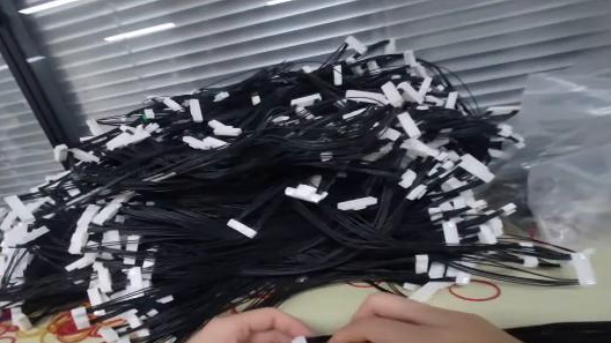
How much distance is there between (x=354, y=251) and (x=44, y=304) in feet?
1.052

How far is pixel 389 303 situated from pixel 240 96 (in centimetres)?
37.1

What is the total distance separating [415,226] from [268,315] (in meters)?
0.173

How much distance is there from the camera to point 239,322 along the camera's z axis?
0.186 metres

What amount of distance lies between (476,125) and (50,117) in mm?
610

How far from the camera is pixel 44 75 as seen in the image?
592 mm

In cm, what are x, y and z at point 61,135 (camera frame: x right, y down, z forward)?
(-40.6, -8.2, 59.9)

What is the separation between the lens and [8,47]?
56.6 cm

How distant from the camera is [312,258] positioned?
0.315m

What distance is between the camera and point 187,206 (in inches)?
13.35

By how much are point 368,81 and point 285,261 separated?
1.144 feet

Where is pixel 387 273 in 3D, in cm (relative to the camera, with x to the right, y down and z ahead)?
(7.2, 11.7, 31.1)

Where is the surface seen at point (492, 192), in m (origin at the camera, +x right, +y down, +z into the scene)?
(0.213, 0.036, 0.460)

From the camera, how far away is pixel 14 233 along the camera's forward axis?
35.9cm

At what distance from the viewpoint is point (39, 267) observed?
34.2cm

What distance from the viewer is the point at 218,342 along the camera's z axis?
168mm

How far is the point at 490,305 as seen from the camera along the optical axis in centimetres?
26.8
